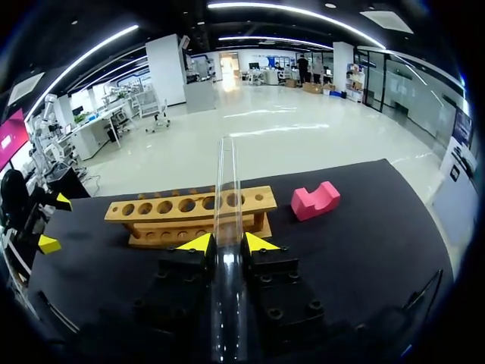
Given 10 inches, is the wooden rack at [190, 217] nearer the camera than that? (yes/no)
yes
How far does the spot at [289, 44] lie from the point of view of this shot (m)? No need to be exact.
about 4.70 metres
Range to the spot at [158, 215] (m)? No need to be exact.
about 0.17 metres
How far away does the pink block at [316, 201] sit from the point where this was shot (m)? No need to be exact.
about 0.25 metres
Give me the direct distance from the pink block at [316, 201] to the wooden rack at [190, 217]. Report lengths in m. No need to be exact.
about 0.21 metres
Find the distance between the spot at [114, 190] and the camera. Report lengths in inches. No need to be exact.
about 61 inches
